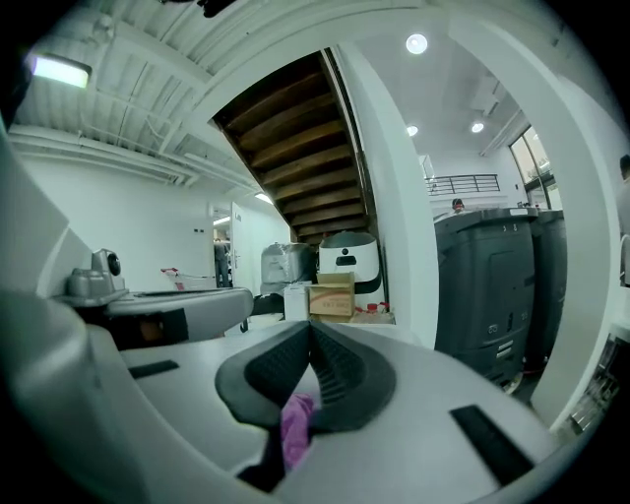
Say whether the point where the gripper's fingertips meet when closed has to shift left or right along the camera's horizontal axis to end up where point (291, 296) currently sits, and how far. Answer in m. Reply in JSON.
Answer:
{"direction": "left", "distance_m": 0.145}

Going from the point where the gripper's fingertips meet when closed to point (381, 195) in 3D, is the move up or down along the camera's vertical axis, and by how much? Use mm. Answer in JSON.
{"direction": "up", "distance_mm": 460}

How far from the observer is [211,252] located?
2.392 m

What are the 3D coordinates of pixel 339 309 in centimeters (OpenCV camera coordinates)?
(18.0, 41.7, 97.5)

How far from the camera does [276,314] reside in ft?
3.791

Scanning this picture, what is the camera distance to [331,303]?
0.999 meters

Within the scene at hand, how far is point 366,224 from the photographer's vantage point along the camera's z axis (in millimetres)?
2192

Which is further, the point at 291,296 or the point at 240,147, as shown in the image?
the point at 240,147

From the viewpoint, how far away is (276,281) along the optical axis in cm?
152.5

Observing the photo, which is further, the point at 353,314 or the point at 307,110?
the point at 307,110

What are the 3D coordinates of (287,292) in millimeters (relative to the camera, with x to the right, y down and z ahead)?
(-182, 320, 1055)

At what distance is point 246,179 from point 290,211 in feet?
3.452

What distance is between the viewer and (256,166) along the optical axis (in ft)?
5.484

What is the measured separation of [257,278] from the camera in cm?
337.6

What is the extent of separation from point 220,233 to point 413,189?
302.9cm

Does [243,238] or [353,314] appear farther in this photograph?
[243,238]

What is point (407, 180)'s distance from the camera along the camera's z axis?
427 mm

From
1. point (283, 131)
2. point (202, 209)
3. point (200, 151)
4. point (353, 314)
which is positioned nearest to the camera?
point (353, 314)

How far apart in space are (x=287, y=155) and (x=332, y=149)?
509 mm

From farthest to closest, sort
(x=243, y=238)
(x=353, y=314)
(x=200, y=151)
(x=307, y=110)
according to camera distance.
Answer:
(x=243, y=238) > (x=200, y=151) > (x=307, y=110) > (x=353, y=314)

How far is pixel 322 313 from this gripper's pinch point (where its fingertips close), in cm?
100.0

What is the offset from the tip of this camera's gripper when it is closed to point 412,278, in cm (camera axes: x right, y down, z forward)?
(32.5, 4.0, 31.3)

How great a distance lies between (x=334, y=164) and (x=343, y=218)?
2.889 ft

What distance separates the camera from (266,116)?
121.8 cm

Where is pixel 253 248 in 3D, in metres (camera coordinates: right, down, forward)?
(-1.395, -0.008, 3.369)

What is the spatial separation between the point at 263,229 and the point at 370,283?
10.668ft

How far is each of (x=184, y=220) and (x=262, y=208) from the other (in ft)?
6.738
